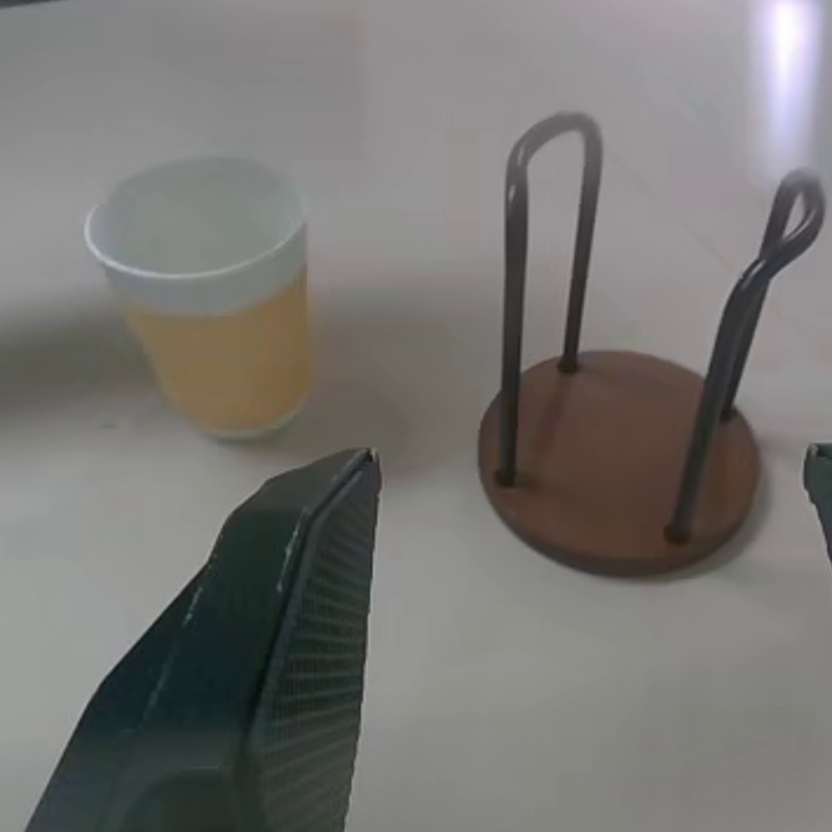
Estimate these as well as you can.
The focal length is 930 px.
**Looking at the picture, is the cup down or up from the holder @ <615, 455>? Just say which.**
up

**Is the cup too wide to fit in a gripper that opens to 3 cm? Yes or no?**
yes

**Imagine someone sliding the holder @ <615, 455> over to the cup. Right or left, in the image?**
left

